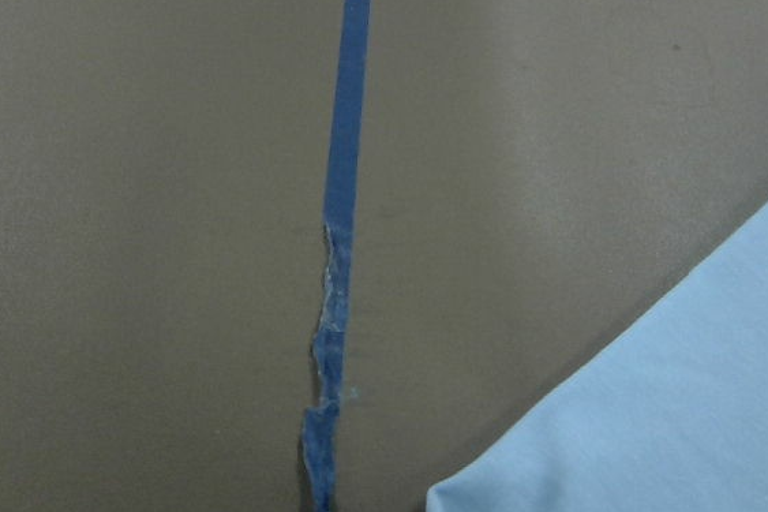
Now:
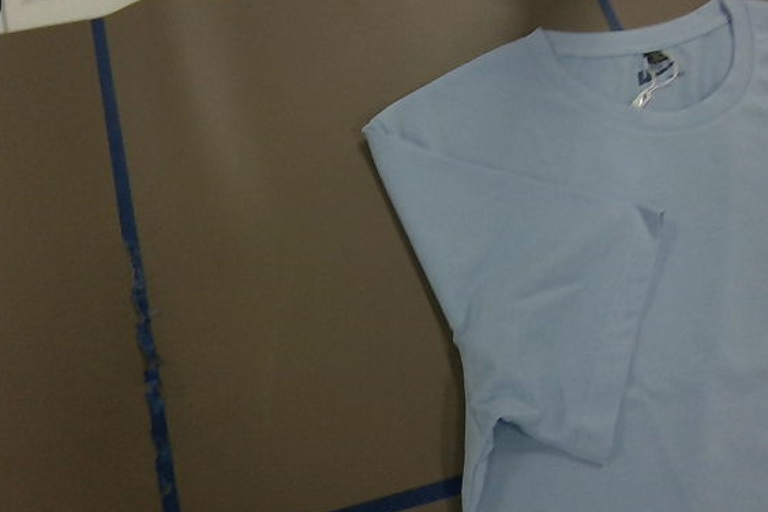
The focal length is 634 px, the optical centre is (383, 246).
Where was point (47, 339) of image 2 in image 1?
[117, 384]
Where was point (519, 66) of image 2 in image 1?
out of view
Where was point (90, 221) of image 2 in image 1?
[270, 168]
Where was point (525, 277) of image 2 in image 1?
out of view
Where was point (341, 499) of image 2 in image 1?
out of view
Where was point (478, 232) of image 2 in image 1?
out of view
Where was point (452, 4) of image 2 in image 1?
out of view
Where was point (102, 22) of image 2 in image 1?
out of view
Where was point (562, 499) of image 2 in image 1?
out of view
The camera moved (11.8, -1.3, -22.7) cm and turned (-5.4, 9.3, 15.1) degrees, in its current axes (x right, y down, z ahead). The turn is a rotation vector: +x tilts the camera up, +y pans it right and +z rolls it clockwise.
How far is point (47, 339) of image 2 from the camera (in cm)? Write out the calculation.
Match in image 1: (117, 384)
Lens distortion: small
Corrected for the turn = (117, 384) rotated by (5.4, -9.3, -15.1) degrees = (37, 413)
Disparity in y = 413 - 339 = 74 px
Pixels from centre = 413 - 246 = 167 px
Depth = (focal length * move down - pixels from centre * move ahead) / disparity = (634 * (-1.3) - 167 * (-22.7)) / 74 = (-824.2 - (-3790.9)) / 74 = 2966.7 / 74 = 40.1 cm
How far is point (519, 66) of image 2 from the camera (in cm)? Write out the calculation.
Match in image 1: out of view, so can't triangulate
Estimated depth ~ 49.0 cm
